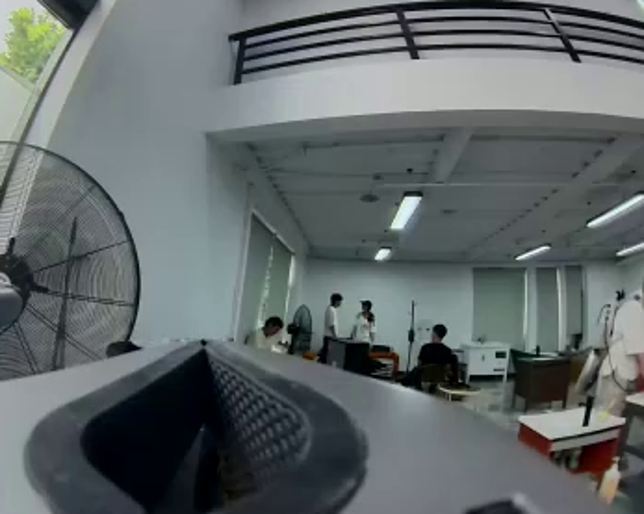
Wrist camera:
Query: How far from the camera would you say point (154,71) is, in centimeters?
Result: Close to 123.6 centimeters.
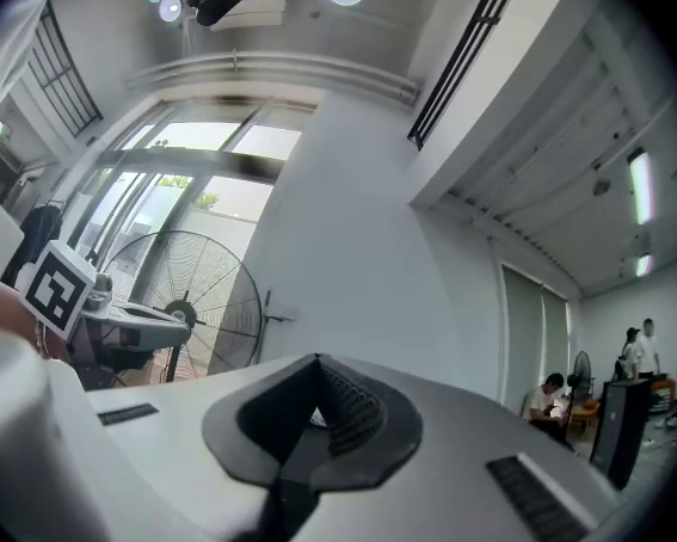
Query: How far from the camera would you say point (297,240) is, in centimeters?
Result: Close to 117.6 centimeters.
